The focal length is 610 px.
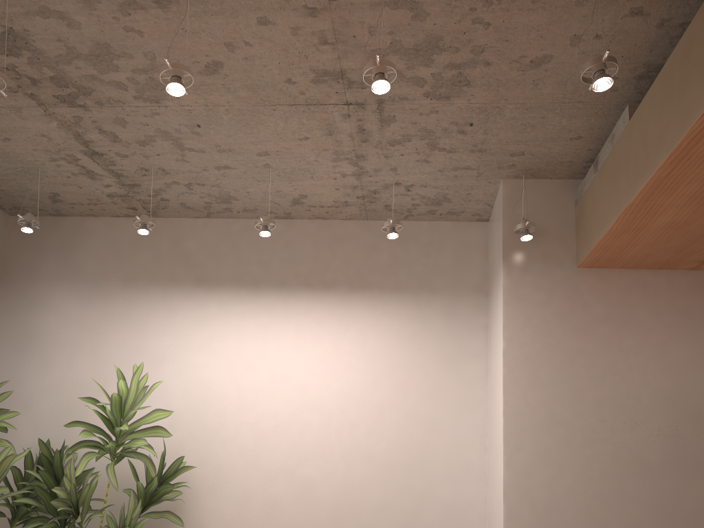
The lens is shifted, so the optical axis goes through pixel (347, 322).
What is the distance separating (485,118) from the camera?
332 cm

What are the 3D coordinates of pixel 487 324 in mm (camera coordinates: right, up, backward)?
(1037, -14, -4491)

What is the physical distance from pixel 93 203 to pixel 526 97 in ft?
11.0

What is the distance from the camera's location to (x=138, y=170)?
417 cm

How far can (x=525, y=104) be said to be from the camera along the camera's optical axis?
318cm

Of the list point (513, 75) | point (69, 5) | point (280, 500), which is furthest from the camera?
point (280, 500)

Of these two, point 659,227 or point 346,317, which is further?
point 346,317

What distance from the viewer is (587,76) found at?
293 centimetres

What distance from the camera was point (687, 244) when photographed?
333cm

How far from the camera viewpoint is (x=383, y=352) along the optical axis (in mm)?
4522

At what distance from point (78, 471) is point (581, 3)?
3.57 m

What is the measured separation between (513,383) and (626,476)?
0.81 metres

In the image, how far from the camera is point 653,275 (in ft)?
12.3

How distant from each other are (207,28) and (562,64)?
165 centimetres

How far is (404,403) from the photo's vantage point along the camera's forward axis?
442 centimetres

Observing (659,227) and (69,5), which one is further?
(659,227)

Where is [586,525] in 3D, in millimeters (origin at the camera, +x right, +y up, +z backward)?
(1357, -1150, -3445)

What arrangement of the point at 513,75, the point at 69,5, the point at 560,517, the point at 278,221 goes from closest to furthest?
the point at 69,5
the point at 513,75
the point at 560,517
the point at 278,221

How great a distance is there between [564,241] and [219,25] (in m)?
2.39

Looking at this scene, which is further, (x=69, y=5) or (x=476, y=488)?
(x=476, y=488)

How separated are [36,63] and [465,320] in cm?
313

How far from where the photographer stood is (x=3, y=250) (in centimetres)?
505

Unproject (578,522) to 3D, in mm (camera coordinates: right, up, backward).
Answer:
(1313, -1137, -3453)
